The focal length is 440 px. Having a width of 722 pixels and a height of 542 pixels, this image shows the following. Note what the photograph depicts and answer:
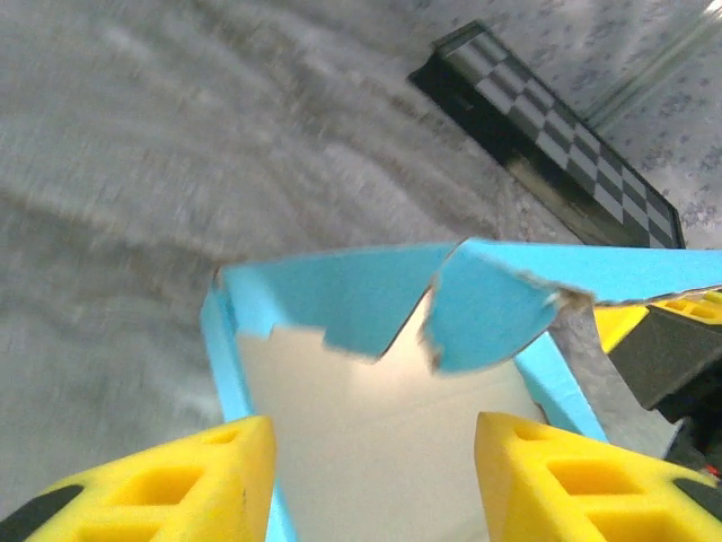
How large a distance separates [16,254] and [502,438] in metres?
0.189

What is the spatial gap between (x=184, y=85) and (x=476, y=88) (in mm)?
272

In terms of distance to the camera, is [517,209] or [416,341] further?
[517,209]

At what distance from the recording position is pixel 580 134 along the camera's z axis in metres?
0.522

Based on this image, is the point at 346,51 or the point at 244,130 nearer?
the point at 244,130

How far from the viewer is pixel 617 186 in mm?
492

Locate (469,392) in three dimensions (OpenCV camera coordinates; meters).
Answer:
(0.061, 0.071, 0.260)

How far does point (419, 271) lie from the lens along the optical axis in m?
0.091

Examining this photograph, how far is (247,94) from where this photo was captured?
0.298 m

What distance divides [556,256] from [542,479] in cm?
4.4

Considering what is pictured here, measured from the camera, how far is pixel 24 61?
21.9 cm

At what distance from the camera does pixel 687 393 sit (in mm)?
214

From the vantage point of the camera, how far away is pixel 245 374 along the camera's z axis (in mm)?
194

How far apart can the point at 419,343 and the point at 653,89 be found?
752mm

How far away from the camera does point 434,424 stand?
0.768ft

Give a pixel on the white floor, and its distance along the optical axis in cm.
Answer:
(384, 429), 21.6 cm

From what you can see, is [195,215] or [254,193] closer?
[195,215]

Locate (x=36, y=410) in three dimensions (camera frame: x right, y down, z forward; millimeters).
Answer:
(-112, 47, 148)
